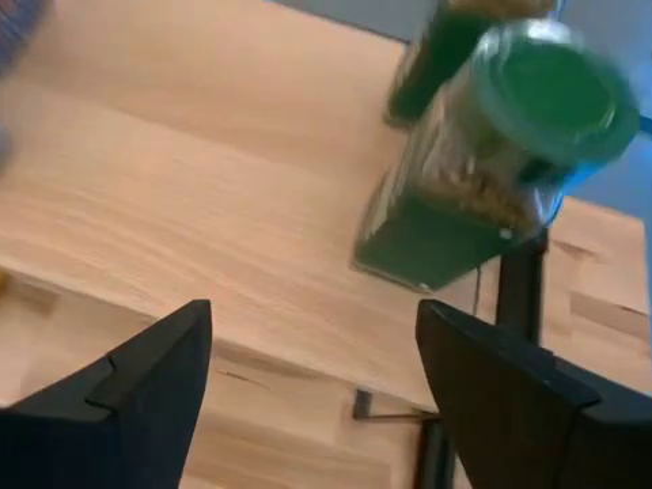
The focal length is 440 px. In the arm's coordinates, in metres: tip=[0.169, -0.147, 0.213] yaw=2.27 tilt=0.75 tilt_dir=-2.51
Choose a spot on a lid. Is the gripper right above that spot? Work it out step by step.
Lid: at (554, 90)
Going straight down, the gripper lands at: (292, 360)
Error right in the image ~ 0.064 m
Error up in the image ~ 0.060 m
Image right, in the arm's axes = (cos(yaw), sin(yaw)) = (cos(2.27), sin(2.27)) = (-0.644, 0.765)
Image up, in the arm's axes = (-sin(yaw), cos(yaw)) = (-0.765, -0.644)
Move = error right * image right + error up * image up = 0.064 * (-0.644, 0.765) + 0.060 * (-0.765, -0.644) = (-0.087, 0.010) m
Goal = tip + move = (0.169, -0.147) + (-0.087, 0.010) = (0.082, -0.137) m
Distance to move = sqrt((-0.087)**2 + 0.010**2) = 0.088 m
Lined up (within 0.02 m)? 0.088 >= 0.02, so no
